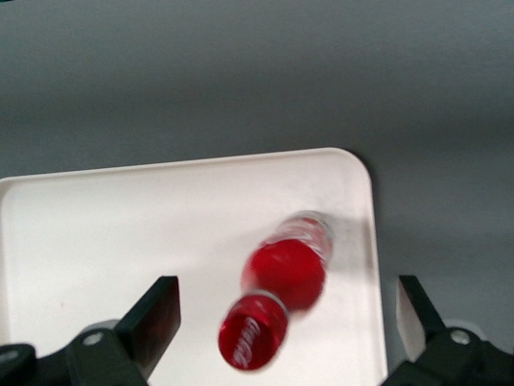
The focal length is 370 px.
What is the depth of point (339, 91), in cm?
33.3
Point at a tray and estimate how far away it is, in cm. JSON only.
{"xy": [86, 239], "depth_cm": 35.1}
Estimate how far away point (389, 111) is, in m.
0.33
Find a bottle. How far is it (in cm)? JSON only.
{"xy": [285, 271], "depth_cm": 22.1}
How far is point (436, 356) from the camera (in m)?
0.09
